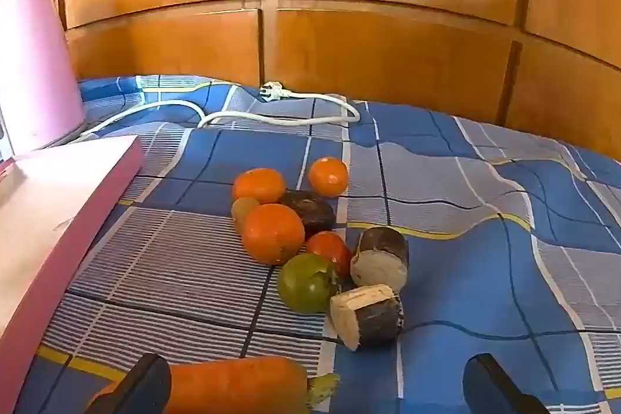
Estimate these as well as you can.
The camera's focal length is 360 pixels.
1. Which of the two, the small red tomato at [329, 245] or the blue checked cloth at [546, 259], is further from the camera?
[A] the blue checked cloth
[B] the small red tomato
[A] the blue checked cloth
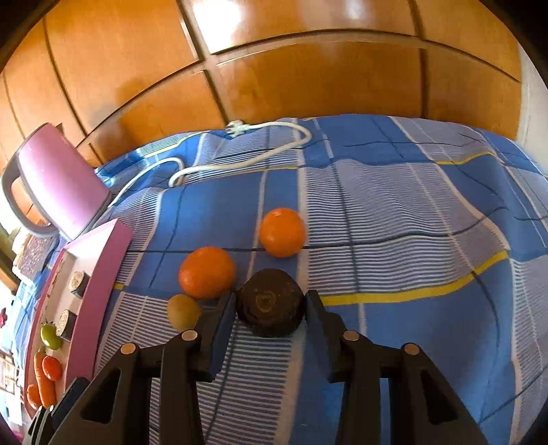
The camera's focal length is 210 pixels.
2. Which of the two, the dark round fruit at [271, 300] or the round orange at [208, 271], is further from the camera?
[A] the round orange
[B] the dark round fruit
[A] the round orange
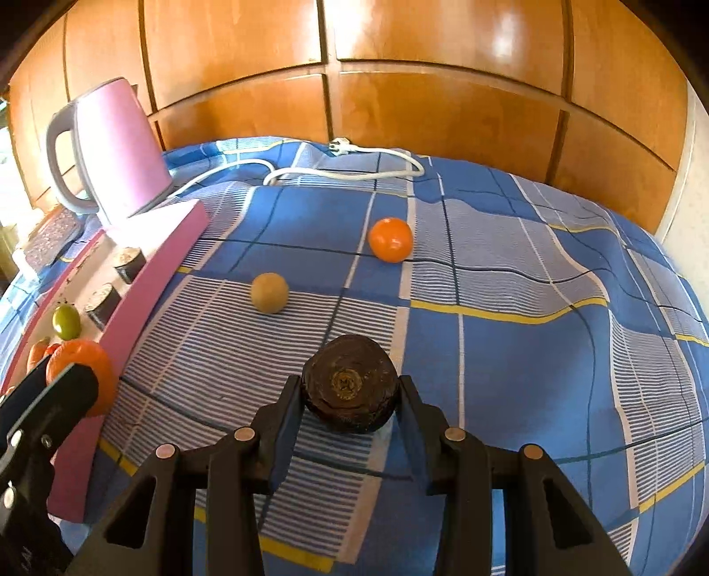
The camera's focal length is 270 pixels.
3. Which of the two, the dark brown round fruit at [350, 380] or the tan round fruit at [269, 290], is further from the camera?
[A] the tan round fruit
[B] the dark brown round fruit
[A] the tan round fruit
